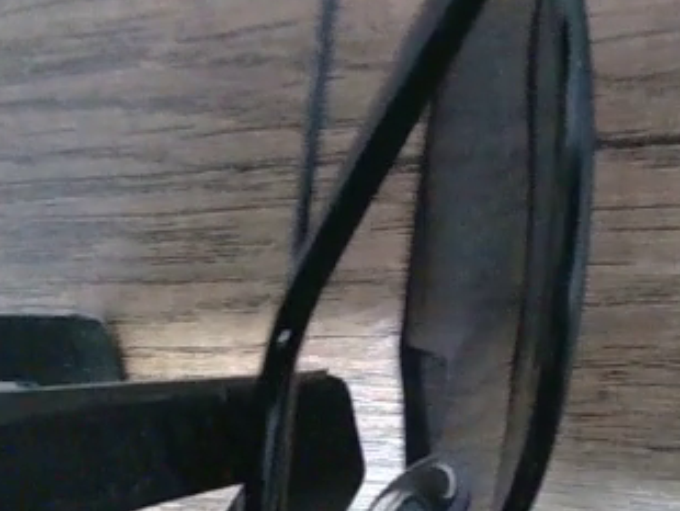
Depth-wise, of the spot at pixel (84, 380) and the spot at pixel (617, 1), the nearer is the spot at pixel (617, 1).
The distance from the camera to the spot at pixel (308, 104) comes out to 12.2 centimeters.
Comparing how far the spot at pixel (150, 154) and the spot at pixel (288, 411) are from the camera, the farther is the spot at pixel (150, 154).
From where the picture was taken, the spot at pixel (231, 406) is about 8.6 centimeters away.
